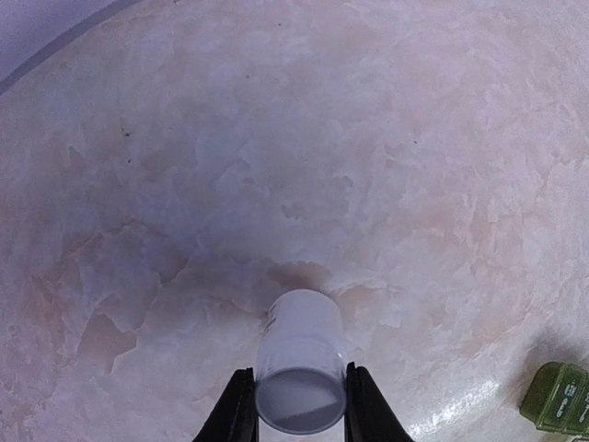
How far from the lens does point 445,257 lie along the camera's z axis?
0.151 m

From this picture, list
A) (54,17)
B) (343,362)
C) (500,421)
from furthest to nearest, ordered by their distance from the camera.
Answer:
(54,17), (500,421), (343,362)

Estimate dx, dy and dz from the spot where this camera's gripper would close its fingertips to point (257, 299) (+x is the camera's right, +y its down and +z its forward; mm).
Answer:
(-19, -14, 55)

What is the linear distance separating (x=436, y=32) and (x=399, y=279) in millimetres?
148

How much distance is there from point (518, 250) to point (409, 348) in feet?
0.270

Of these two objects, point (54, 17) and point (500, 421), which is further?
point (54, 17)

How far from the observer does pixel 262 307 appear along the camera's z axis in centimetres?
14.9

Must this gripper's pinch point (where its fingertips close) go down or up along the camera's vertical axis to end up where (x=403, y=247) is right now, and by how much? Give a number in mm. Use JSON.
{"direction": "up", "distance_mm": 38}

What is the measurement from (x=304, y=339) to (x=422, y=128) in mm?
122

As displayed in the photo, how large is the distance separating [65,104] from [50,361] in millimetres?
158

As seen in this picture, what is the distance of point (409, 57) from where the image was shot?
6.33 inches

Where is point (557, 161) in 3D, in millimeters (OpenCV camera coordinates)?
(165, -38, 157)

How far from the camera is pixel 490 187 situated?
155mm

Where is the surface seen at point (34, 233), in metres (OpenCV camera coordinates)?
(-0.156, 0.007, 0.151)

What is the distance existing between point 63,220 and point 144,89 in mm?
87

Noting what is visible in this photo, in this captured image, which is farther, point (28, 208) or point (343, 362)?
point (28, 208)

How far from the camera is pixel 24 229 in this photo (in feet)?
0.496

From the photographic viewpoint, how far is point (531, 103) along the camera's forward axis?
0.160m

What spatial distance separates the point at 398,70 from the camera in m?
0.160

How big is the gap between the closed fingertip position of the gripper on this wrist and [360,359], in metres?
0.063

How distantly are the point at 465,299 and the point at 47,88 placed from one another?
11.15 inches

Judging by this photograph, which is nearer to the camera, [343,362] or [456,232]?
[343,362]

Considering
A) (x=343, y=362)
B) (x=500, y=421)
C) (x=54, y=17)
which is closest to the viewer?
(x=343, y=362)

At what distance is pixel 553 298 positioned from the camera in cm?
14.9

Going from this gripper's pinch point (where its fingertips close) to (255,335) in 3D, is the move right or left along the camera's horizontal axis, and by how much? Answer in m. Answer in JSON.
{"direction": "left", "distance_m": 0.020}

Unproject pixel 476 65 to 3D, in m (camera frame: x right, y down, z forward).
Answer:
(0.110, -0.095, 0.161)

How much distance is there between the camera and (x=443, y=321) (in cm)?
14.8
